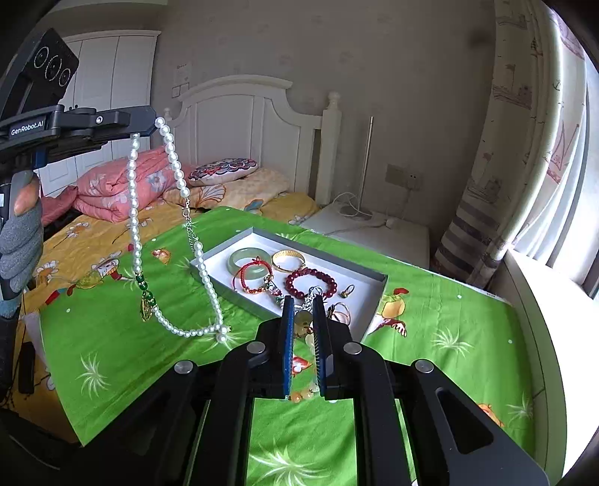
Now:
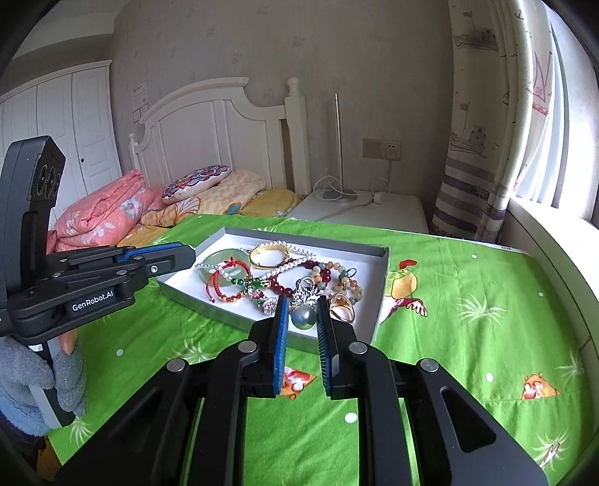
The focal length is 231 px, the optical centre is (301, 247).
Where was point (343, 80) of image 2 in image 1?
[381, 105]
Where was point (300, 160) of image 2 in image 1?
[326, 172]
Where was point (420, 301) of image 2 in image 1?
[403, 324]
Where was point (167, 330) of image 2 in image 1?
[193, 307]
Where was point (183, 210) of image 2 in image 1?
[207, 196]
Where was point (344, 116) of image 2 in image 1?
[375, 139]
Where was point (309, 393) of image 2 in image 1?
[305, 375]
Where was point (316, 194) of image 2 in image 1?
[334, 207]
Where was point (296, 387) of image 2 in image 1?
[296, 369]
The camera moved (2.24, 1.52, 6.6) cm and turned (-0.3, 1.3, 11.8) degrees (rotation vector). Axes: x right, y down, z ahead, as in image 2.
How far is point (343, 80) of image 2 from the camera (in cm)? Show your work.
In image 1: (381, 105)
Lens distortion: too large to triangulate
Estimated depth ~ 81.3 cm
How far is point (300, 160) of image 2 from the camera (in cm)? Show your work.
In image 1: (326, 172)
Lens distortion: small
Without the rotation = (326, 172) rotated by (0.3, -1.3, -11.8) degrees = (305, 168)
Shift in y = 168 - 160 = 8 px, too small to triangulate
Estimated depth ~ 104.1 cm
